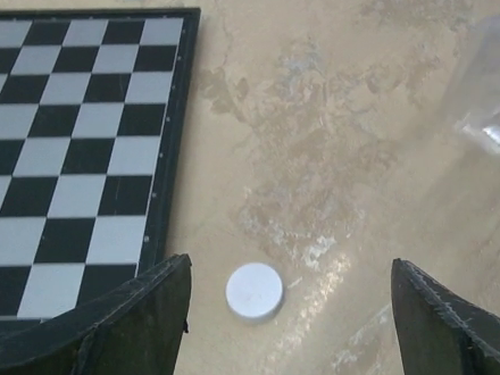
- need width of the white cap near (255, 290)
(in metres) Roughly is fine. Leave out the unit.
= 0.04
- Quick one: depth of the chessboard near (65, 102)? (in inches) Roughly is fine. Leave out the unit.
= 14
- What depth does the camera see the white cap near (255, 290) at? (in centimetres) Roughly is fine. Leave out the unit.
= 30
